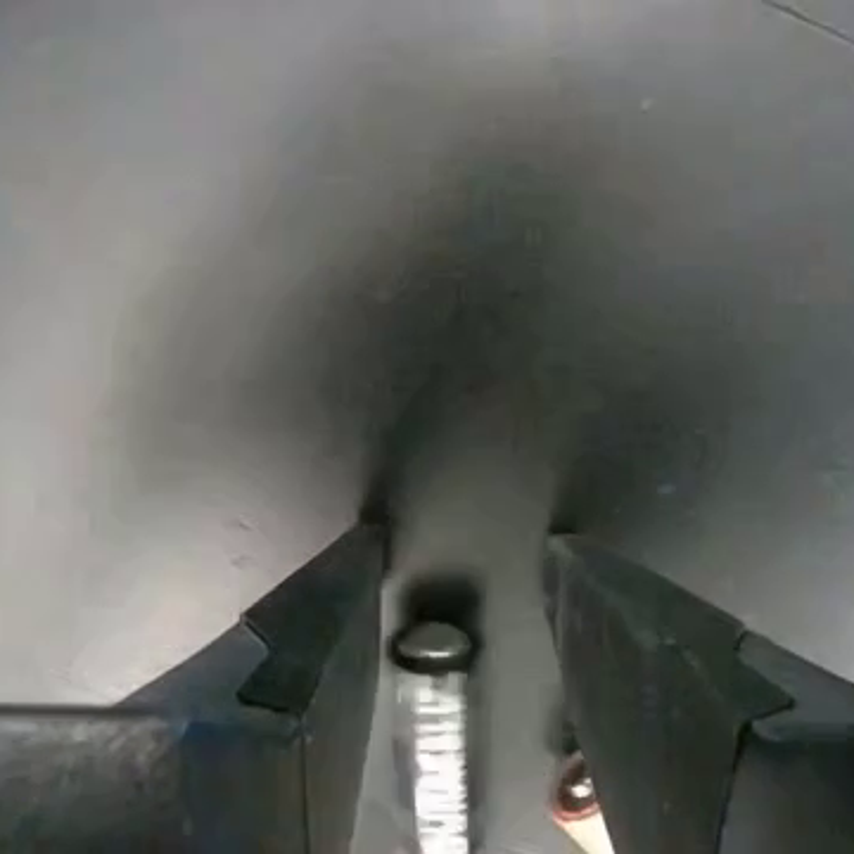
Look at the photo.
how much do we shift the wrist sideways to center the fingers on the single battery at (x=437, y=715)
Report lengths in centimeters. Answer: 0.4 to the left
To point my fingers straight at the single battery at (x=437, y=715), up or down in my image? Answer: down
